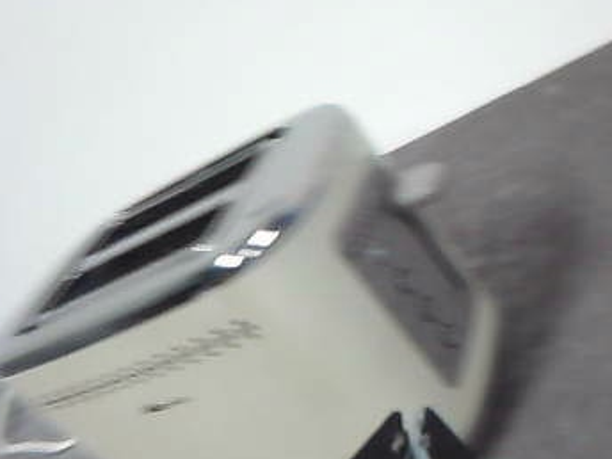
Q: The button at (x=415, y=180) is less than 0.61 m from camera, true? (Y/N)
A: Y.
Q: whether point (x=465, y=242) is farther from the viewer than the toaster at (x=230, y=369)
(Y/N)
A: Y.
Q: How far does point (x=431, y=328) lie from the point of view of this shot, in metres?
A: 0.41
